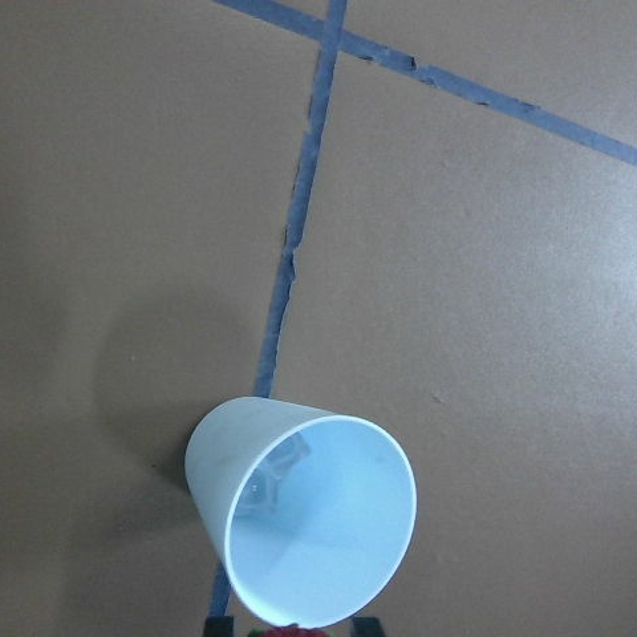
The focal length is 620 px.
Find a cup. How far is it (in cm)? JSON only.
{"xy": [304, 490], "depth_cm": 27.3}
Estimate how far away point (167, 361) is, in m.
0.269
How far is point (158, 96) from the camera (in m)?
0.258
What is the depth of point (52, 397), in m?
0.252
